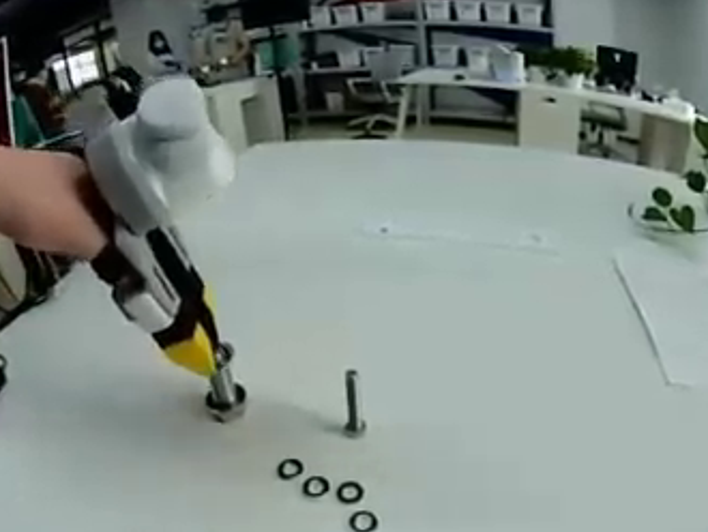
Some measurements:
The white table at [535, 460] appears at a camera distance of 30.0 centimeters.
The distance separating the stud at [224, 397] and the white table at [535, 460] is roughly 25.2 centimeters.
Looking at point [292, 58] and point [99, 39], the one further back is point [99, 39].
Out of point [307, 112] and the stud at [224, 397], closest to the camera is the stud at [224, 397].
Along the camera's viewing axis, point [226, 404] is 34.8 centimeters out.
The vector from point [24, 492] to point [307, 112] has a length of 533.4 centimeters.
